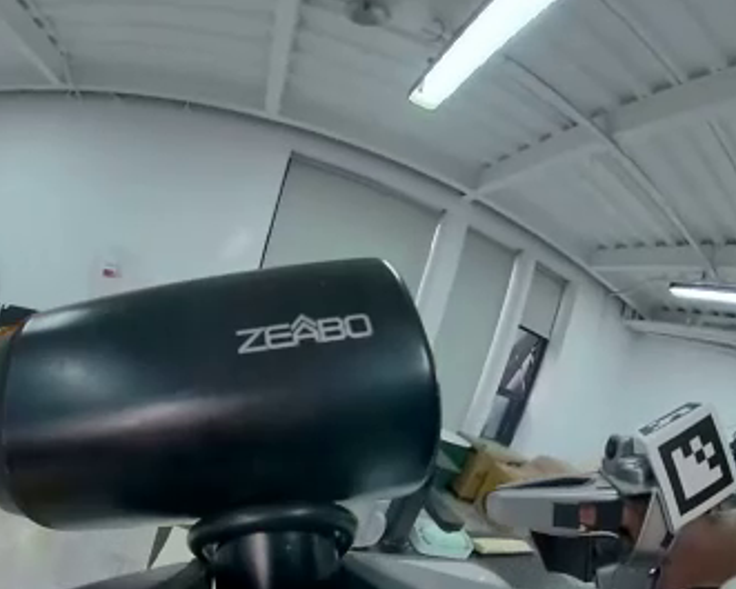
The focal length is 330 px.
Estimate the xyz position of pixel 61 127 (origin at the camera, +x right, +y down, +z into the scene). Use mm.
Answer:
(-2454, -1706, 2178)

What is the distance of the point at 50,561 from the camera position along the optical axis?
1.827 feet

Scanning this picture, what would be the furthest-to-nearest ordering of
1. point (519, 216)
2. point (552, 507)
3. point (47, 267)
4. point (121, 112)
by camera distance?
1. point (519, 216)
2. point (121, 112)
3. point (47, 267)
4. point (552, 507)

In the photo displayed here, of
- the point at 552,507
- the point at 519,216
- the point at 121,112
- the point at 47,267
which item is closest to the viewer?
the point at 552,507

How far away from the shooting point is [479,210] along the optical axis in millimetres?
3549

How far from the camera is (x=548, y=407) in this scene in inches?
145.93

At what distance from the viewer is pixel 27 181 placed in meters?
2.043

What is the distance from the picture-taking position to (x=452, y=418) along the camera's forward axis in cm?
346.6

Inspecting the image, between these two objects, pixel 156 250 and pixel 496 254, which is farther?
pixel 496 254

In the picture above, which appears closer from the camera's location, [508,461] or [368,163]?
[508,461]

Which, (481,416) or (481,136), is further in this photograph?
(481,416)

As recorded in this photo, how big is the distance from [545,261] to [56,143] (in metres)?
4.897

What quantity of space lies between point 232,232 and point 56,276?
1566mm

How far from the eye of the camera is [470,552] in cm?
51.6

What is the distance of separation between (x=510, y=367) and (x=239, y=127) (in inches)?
142.86

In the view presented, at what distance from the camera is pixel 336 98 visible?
2655mm

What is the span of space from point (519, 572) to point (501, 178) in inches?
114.28

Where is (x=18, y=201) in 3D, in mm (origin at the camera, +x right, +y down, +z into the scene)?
(-2845, -1089, 2001)

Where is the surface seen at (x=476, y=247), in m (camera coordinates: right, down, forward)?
(1.100, -0.490, 3.615)

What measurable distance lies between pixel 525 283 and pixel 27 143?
4955mm

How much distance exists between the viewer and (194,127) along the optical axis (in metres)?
2.623

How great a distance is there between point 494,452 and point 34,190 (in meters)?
4.656

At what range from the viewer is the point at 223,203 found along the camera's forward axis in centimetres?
268.5
